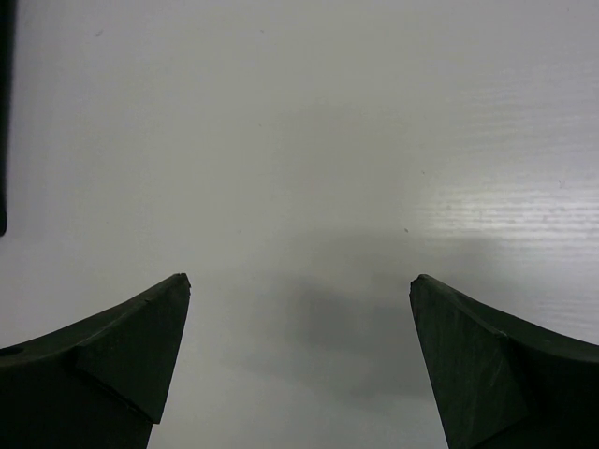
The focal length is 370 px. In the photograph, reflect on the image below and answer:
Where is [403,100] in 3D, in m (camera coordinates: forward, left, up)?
(0.237, -0.063, 0.083)

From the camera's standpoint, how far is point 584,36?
0.640 feet

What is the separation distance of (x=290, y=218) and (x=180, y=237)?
0.338 ft

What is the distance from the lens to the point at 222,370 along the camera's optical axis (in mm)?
283

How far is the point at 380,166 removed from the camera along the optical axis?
240 mm

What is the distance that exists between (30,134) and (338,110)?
0.356 meters

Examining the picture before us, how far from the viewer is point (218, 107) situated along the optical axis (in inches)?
11.68

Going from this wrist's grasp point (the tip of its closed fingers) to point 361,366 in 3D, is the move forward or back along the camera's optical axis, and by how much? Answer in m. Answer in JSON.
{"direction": "forward", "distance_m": 0.090}

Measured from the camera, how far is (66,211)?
36.7 centimetres

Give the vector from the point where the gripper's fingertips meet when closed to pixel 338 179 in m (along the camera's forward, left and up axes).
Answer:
(0.103, -0.025, 0.056)

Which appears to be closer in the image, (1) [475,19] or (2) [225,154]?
(1) [475,19]

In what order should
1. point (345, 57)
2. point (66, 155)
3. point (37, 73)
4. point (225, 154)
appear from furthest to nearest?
point (37, 73) → point (66, 155) → point (225, 154) → point (345, 57)

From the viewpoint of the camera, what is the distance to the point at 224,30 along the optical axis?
29.8 centimetres

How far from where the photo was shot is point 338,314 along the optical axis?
247mm

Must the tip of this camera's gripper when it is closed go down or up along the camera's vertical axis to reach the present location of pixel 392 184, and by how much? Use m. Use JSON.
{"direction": "up", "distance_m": 0.050}

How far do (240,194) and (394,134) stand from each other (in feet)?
0.401

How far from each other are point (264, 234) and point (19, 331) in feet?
1.049

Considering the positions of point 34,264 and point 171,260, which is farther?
point 34,264

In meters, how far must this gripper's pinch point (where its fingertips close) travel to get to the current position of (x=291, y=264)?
0.115

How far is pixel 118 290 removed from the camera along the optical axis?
13.10 inches

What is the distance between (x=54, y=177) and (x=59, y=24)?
0.538 feet

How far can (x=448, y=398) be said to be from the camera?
111mm

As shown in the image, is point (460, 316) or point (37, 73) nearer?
point (460, 316)

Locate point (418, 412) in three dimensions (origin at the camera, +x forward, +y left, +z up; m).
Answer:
(0.223, -0.069, -0.112)

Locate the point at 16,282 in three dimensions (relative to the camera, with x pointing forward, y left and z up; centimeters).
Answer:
(39.7, 31.6, -5.8)

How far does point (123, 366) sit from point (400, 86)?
22.1cm

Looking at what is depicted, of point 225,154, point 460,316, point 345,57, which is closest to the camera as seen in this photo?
point 460,316
